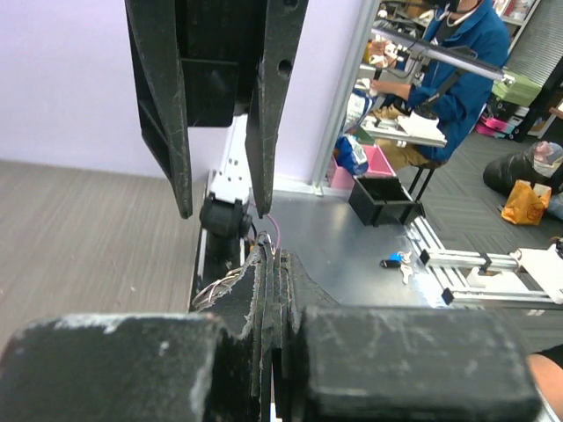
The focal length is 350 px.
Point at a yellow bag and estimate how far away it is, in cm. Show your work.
Location: (526, 202)
Endpoints: (517, 224), (536, 184)
Size in the image = √((536 − 517)² + (224 − 184)²) = 44 px
Real size ≈ 34.9 cm
Depth = focal length × real size ÷ size in the image = 350 × 34.9 ÷ 44 = 277.6 cm
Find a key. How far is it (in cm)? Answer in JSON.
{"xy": [407, 272], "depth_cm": 75.9}
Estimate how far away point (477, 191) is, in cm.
301.9
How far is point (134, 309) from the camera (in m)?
0.56
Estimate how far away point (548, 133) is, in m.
4.11
